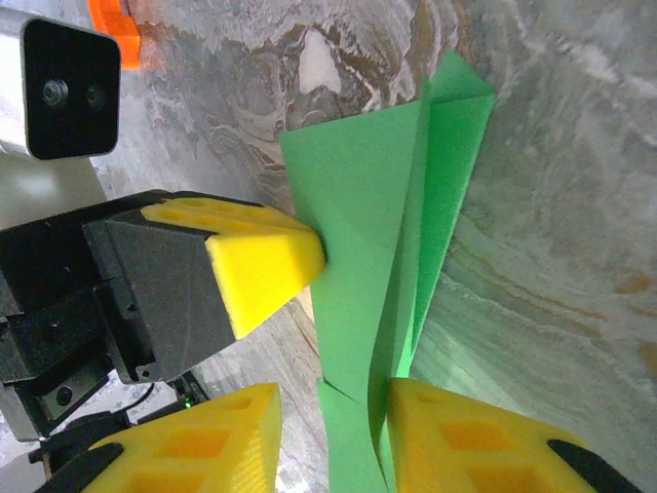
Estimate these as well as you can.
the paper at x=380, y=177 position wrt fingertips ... right: 1.3 cm / up: 4.2 cm / forward: 3.8 cm
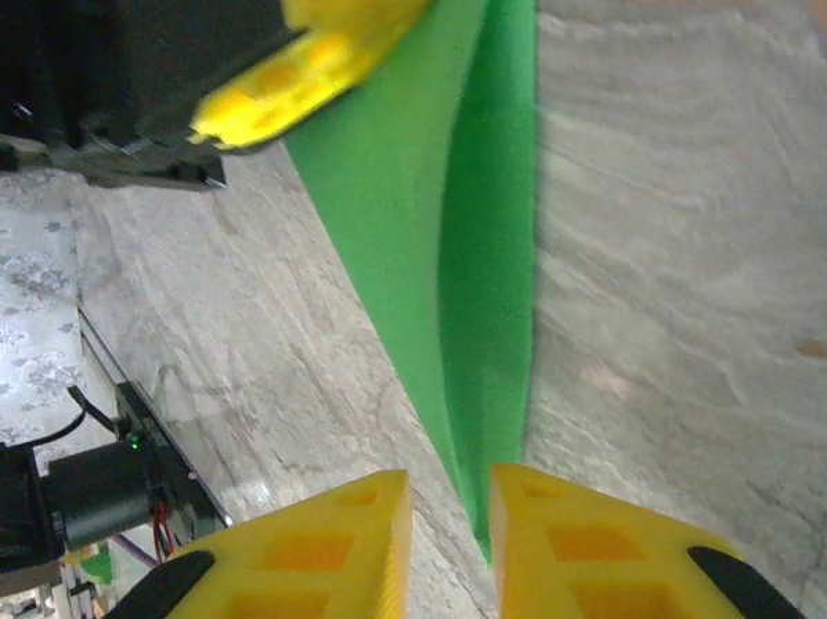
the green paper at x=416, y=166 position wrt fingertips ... left: 0.8 cm / up: 4.2 cm / forward: 6.3 cm
